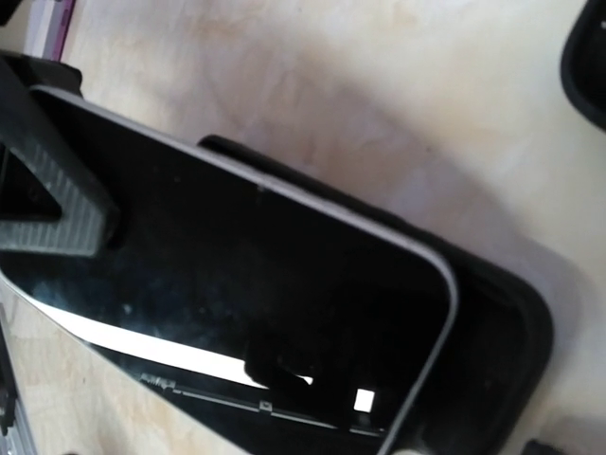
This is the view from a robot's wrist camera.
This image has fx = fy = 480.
How far are pixel (361, 412) and pixel (349, 104) from each other? Give it in inches. -> about 4 in
What is the depth value of pixel (361, 412)? Give it in inches. -> about 4 in
How far away does pixel (601, 185) sit from the point where this was shot? Give it in inches. -> about 4 in
Which is more close to camera, pixel (189, 286) or pixel (557, 56)? -> pixel (557, 56)
How far is pixel (189, 286) from pixel (557, 56)? Give it in inches. -> about 4 in
Guess how far pixel (349, 104) is from the lens. Give it in inches. -> about 6 in
Pixel (393, 168) or pixel (592, 160): which one is farther away from the camera? -> pixel (393, 168)
How far apart are pixel (393, 168) and pixel (601, 185) in real space, point to point? Give it in inches. -> about 2 in
